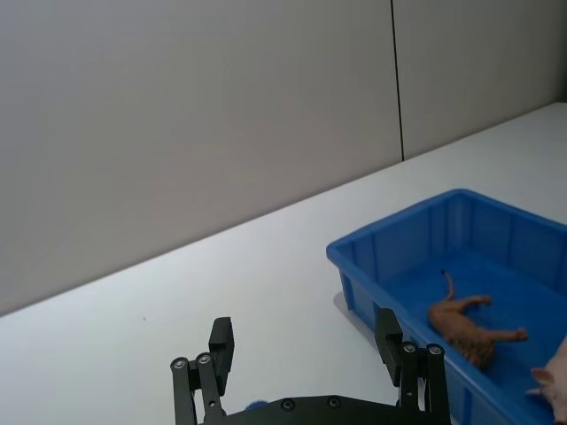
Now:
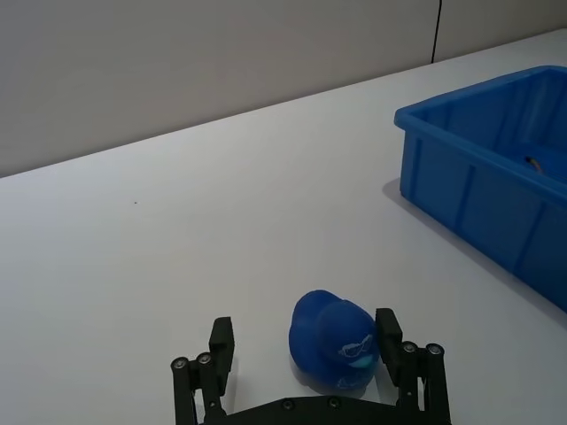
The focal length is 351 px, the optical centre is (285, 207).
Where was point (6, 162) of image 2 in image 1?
[52, 287]
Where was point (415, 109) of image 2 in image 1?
[342, 242]
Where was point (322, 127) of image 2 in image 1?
[297, 238]
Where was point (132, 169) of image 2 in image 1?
[144, 288]
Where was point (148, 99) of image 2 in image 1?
[158, 226]
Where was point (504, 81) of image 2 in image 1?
[420, 207]
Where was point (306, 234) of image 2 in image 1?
[266, 347]
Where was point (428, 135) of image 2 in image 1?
[344, 270]
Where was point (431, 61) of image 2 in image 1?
[402, 158]
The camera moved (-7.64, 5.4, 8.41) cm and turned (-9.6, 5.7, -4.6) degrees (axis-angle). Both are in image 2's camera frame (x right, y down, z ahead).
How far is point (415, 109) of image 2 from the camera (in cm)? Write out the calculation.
In image 1: (342, 242)
Lens distortion: small
Without the rotation = (342, 242) rotated by (9.6, -5.7, 4.6) degrees = (306, 186)
Parallax in x = 306 - 415 = -109 px
Pixels from centre = 306 - 285 = 21 px
Depth = (focal length * move right - pixels from centre * move ahead) / parallax = (351 * (-7.64) - 21 * 8.41) / (-109) = (-2681.64 - 176.61) / (-109) = -2858.25 / (-109) = 26.2 cm
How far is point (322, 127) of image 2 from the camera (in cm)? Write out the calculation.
In image 1: (297, 238)
Lens distortion: small
Without the rotation = (297, 238) rotated by (9.6, -5.7, 4.6) degrees = (262, 179)
Parallax in x = 262 - 322 = -60 px
Pixels from centre = 262 - 285 = -23 px
Depth = (focal length * move right - pixels from centre * move ahead) / parallax = (351 * (-7.64) - (-23) * 8.41) / (-60) = (-2681.64 - (-193.43)) / (-60) = -2488.21 / (-60) = 41.5 cm
